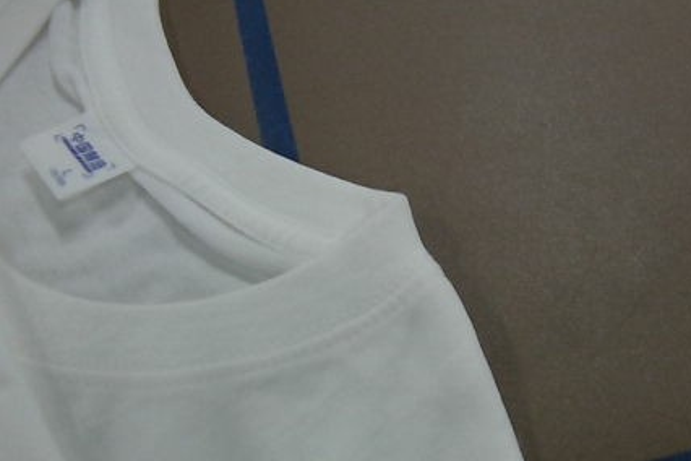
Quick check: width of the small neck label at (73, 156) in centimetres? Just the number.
2.3

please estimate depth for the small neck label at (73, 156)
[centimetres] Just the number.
23.2

